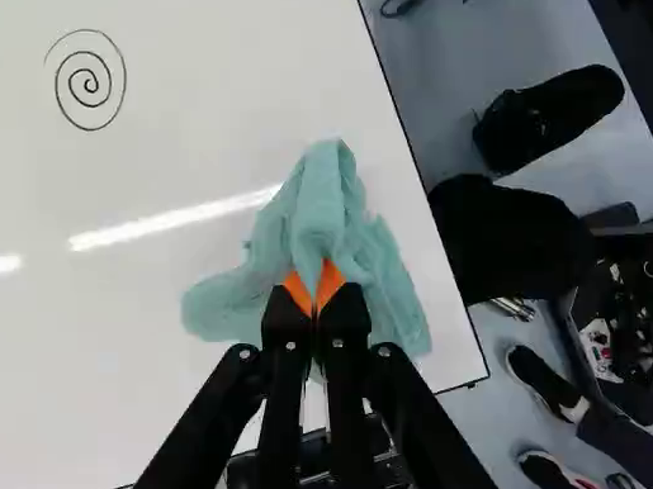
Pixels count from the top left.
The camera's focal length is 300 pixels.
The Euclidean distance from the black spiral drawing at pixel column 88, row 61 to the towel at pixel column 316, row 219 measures 28.3 centimetres.
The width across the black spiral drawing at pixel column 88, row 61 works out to 6.9 centimetres.
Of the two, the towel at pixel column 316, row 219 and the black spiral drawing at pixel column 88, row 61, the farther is the black spiral drawing.
